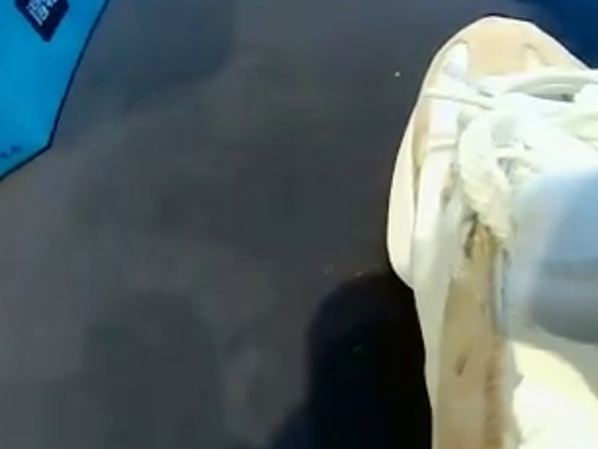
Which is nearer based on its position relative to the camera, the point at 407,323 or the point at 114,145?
the point at 407,323

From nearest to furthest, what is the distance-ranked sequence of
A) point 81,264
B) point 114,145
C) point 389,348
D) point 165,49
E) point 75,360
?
point 389,348, point 75,360, point 81,264, point 114,145, point 165,49

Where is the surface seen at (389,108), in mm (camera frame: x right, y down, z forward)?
(44, -62, 207)

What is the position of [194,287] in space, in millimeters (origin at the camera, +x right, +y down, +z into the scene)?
(-50, 27, 190)

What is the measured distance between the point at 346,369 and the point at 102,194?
175mm

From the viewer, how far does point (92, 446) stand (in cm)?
17.2

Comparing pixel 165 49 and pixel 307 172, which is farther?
pixel 165 49

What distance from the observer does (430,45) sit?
0.730 ft

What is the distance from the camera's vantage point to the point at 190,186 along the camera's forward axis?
0.214m

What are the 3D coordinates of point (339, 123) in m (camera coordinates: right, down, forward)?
(0.018, -0.052, 0.209)

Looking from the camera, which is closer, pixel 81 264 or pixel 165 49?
pixel 81 264

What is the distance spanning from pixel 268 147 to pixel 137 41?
17.9 cm

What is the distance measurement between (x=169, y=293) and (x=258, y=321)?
0.050 metres

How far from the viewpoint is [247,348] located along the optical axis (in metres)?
0.172

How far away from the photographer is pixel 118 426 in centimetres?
17.3

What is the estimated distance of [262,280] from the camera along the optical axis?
0.183 meters

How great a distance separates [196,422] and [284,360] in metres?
0.050

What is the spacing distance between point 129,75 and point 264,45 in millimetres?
102

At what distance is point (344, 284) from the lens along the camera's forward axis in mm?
174

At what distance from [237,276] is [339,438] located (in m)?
0.084

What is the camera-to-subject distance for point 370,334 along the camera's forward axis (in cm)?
16.2

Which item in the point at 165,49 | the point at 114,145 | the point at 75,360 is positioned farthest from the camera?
the point at 165,49

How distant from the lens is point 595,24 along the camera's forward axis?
0.708 ft
